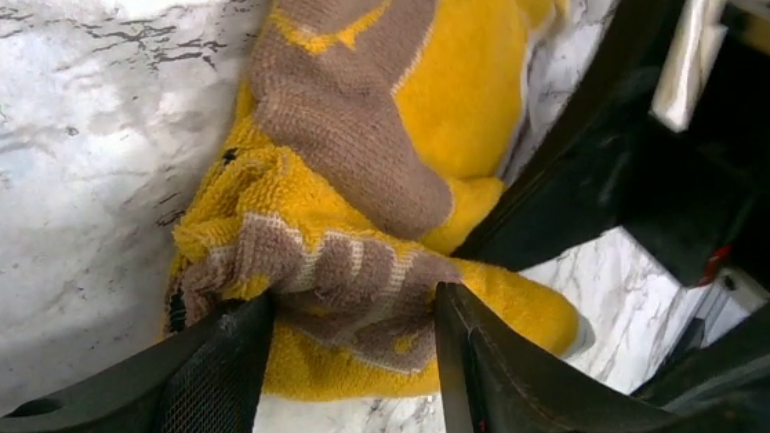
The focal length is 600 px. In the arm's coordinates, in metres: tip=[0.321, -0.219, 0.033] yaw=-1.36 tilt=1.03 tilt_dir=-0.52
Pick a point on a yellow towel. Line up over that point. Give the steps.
Yellow towel: pixel (349, 189)
Going straight down, the gripper lands at: (348, 295)
Gap right in the image: about 0.004 m
Gap up in the image: about 0.026 m
Image right, in the arm's axes = (cos(yaw), sin(yaw)) = (cos(-1.36), sin(-1.36)) = (0.209, -0.978)
Image up, in the arm's axes = (-sin(yaw), cos(yaw)) = (0.978, 0.209)
Move = gap right * image right + gap up * image up = 0.004 * (0.209, -0.978) + 0.026 * (0.978, 0.209) = (0.026, 0.002) m
Goal = tip + move = (0.321, -0.219) + (0.026, 0.002) = (0.347, -0.217) m
Length of the move = sqrt(0.026^2 + 0.002^2) = 0.026 m
Lined up to begin with (within 0.02 m)? 0.026 >= 0.02, so no
